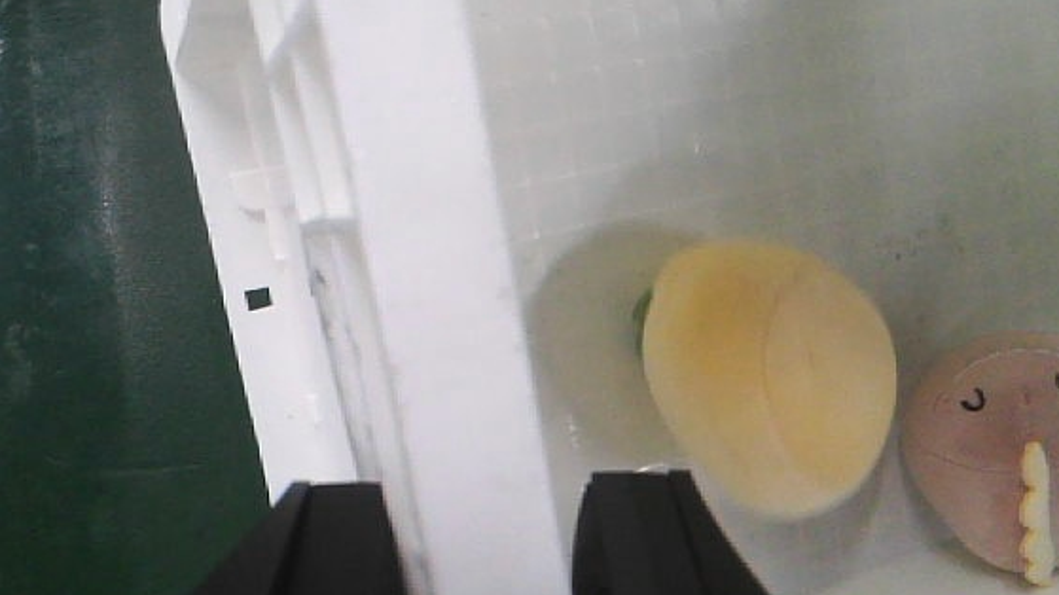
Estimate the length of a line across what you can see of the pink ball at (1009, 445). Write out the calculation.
True size: about 8.5 cm
Edges: (1009, 332), (1009, 569)
Apparent size = 569 - 332 = 237 px
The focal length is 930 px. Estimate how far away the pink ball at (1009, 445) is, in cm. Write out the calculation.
Distance = focal length * true size / apparent size = 930 * 8.5 / 237 = 33.4 cm
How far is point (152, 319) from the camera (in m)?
0.332
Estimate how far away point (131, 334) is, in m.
0.331
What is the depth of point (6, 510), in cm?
32.1
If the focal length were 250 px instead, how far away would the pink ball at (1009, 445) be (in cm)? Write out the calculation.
Distance = focal length * true size / apparent size = 250 * 8.5 / 237 = 9.0 cm
